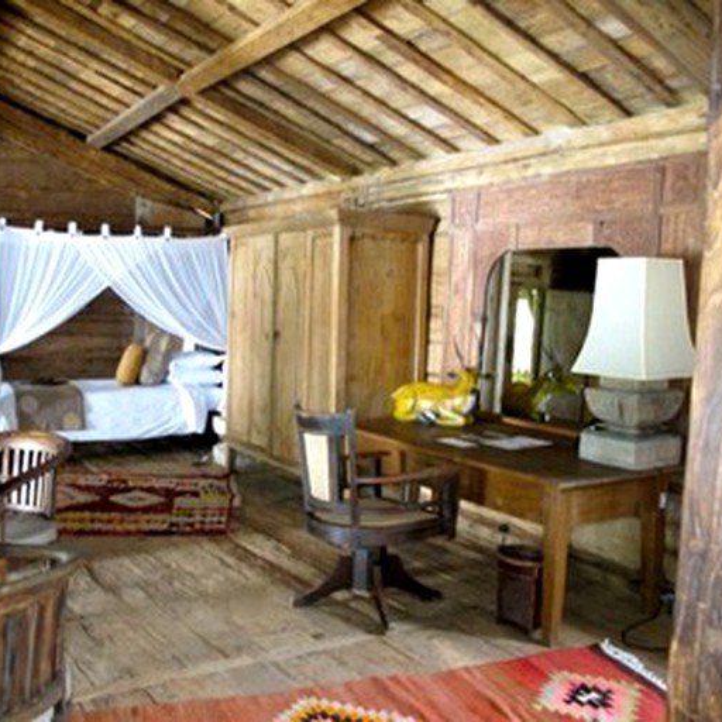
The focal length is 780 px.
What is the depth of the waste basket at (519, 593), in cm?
315.6
